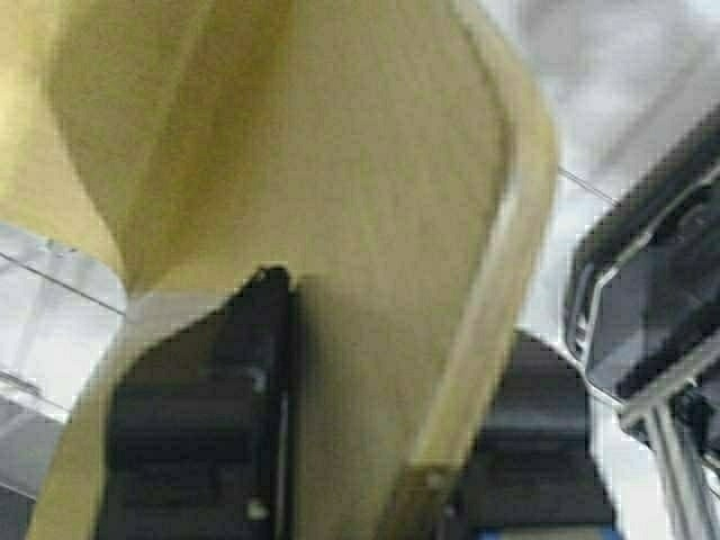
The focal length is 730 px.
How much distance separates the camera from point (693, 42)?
2.667ft

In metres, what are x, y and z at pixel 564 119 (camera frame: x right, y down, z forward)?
(0.204, -0.155, 0.869)

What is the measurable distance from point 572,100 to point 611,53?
0.068 metres

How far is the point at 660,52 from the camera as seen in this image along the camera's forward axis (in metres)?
0.819

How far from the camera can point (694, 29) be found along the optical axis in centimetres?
80.4

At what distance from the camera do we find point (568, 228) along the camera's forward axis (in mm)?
952

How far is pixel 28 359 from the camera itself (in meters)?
1.126

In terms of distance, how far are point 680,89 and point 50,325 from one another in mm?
925

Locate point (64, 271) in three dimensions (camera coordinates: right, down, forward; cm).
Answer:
(-46.1, 3.1, 102.1)

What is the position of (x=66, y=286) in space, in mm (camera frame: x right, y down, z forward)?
(-465, 52, 1036)

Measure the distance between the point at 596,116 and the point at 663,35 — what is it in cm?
11.3

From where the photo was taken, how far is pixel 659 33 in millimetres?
807

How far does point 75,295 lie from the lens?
3.431 ft

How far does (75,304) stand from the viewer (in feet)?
3.462

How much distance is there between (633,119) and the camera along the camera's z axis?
2.829 feet
